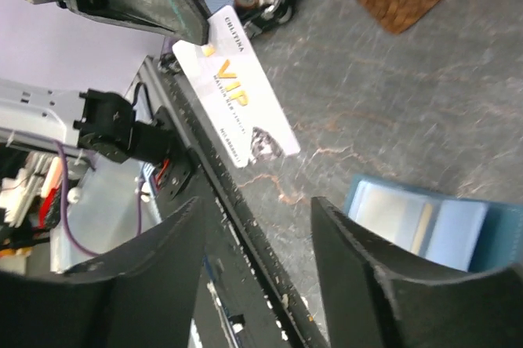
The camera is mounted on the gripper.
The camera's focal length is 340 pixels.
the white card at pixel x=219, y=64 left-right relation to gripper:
left
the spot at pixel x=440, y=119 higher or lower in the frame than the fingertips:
higher
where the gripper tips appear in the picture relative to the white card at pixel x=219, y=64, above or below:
below
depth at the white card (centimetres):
19
